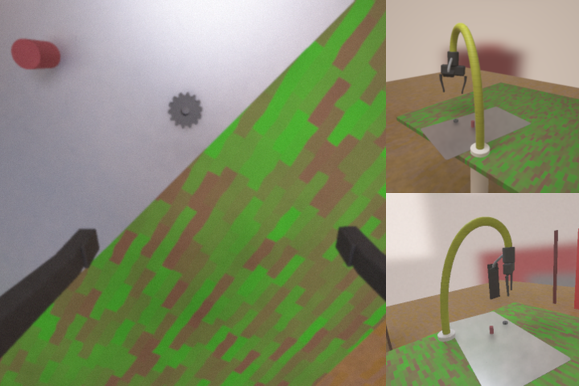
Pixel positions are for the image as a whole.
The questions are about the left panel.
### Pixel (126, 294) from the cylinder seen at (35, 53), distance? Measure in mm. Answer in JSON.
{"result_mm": 262}

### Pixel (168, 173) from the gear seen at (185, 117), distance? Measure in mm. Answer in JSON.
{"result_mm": 61}

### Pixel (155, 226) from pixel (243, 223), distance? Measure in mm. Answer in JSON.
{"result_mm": 94}

